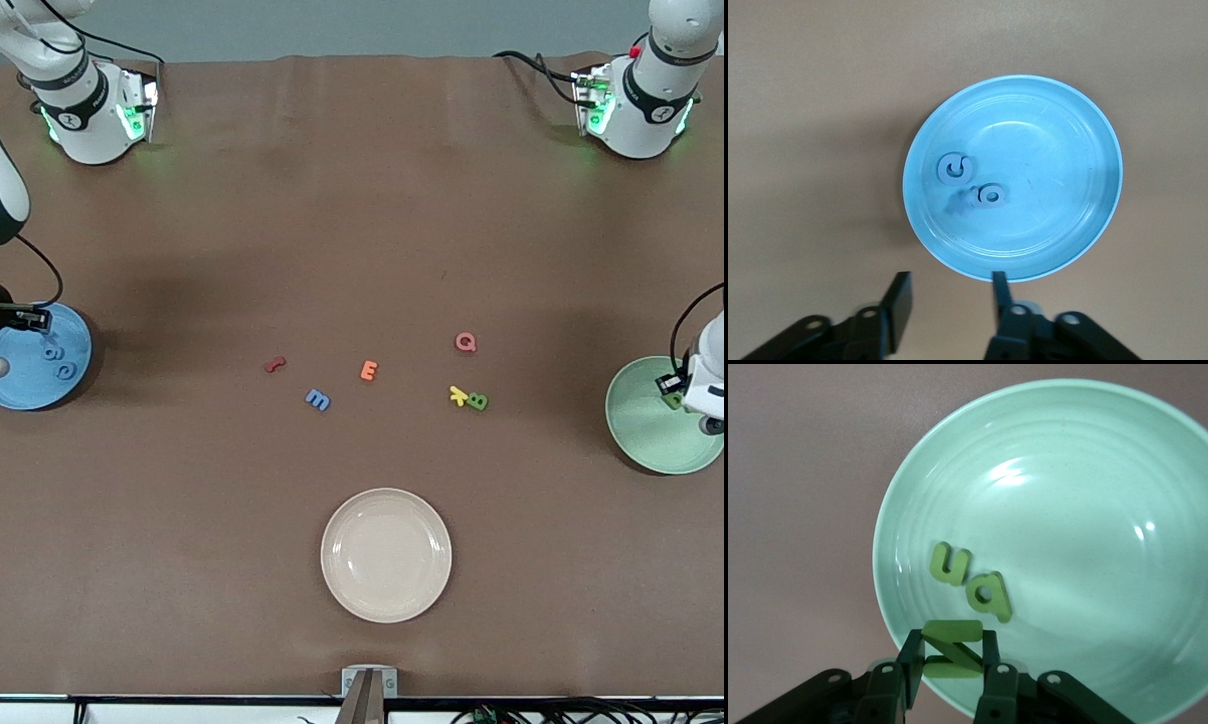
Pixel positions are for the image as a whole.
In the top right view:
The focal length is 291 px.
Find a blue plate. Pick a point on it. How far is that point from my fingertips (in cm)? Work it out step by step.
Where the fingertips would meet: pixel (950, 286), depth ≈ 16.4 cm
Blue plate: pixel (1065, 150), depth ≈ 27.1 cm
Ahead = object depth − fingertip depth = 27.1 − 16.4 = 10.7 cm
Right of the fingertips ≈ 10.1 cm
Down from the fingertips ≈ -8.9 cm
Distance = √(ahead² + right² + down²) = √(10.7² + 10.1² + (-8.9)²) = 17.2 cm
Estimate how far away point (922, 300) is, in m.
0.32
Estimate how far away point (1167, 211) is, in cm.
30.2
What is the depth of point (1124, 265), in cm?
32.3
